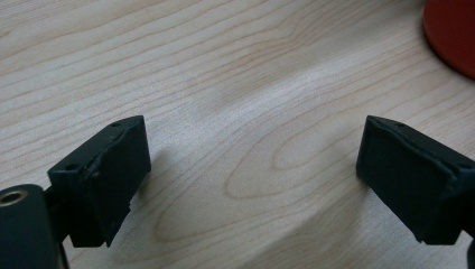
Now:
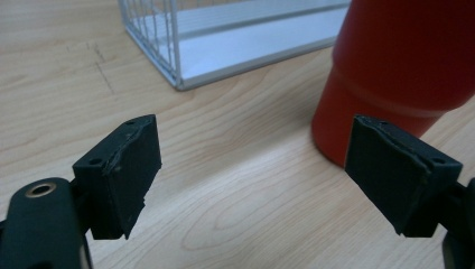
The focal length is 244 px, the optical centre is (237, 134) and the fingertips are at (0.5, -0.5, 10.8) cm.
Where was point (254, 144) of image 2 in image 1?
[329, 40]
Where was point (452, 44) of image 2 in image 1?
out of view
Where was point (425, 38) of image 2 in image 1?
out of view
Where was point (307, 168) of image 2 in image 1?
[414, 80]
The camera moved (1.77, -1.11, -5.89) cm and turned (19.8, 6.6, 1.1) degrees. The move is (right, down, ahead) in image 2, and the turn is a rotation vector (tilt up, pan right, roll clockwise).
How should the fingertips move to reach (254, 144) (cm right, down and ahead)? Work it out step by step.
Match in image 1: (329, 40)
Lens distortion: small
Without the rotation = (329, 40) rotated by (-19.8, -6.6, -1.1) degrees = (292, 129)
Shift in x = 292 - 254 = 38 px
Pixels from centre = 292 - 237 = 55 px
Depth = (focal length * move right - pixels from centre * move ahead) / shift = (244 * 1.77 - 55 * (-5.89)) / 38 = (431.88 - (-323.95)) / 38 = 755.83 / 38 = 19.9 cm
Right of the camera = (x - centre x) * depth / focal length = (254 - 237) * 19.9 / 244 = 1.4 cm
Down from the camera = (y - centre y) * depth / focal length = (144 - 134) * 19.9 / 244 = 0.8 cm
From the fingertips = (right, down, depth) - fingertips = (1.4, 0.8, 19.9) - (0.5, -0.5, 10.8) = (0.9, 1.3, 9.1) cm
Between the fingers? no
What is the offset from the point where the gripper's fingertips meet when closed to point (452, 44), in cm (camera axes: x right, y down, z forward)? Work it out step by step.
Match in image 1: out of view, so can't triangulate
Depth ~ 11.0 cm
Right of the camera = (x - centre x) * depth / focal length = (452 - 237) * 11.0 / 244 = 9.7 cm
Down from the camera = (y - centre y) * depth / focal length = (44 - 134) * 11.0 / 244 = -4.1 cm
From the fingertips = (right, down, depth) - fingertips = (9.7, -4.1, 11.0) - (0.5, -0.5, 10.8) = (9.2, -3.6, 0.2) cm
Between the fingers? no
